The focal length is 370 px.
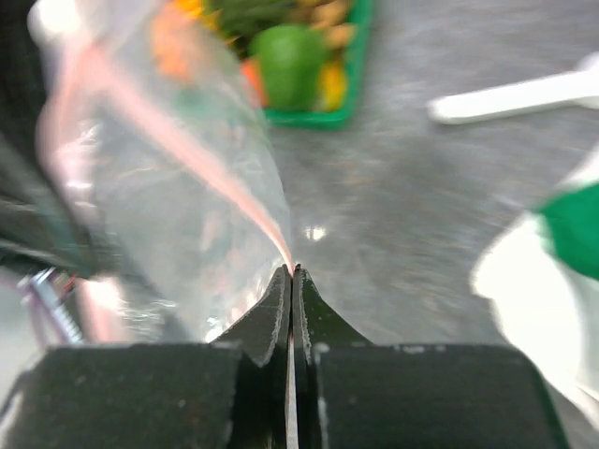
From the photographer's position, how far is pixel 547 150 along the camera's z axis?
424 millimetres

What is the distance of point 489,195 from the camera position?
1.415 ft

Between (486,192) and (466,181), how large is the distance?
0.085ft

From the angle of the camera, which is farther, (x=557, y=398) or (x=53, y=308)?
(x=53, y=308)

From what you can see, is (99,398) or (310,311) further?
(310,311)

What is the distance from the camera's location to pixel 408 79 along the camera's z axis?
48.5cm

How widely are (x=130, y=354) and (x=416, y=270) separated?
43.4cm

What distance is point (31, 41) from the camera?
5.93 inches

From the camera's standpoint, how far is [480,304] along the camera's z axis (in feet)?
1.349

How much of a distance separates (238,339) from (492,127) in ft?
1.531

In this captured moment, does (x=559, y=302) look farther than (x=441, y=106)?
No

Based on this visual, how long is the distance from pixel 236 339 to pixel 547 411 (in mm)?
61

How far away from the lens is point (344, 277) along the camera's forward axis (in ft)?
1.495

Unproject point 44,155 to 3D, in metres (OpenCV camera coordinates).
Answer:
(-0.107, -0.029, 0.153)

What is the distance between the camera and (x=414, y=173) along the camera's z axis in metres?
0.459

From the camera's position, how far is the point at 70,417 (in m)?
0.030

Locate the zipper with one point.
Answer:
(253, 201)

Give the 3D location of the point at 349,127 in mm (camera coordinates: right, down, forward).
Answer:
(69, -131, 492)
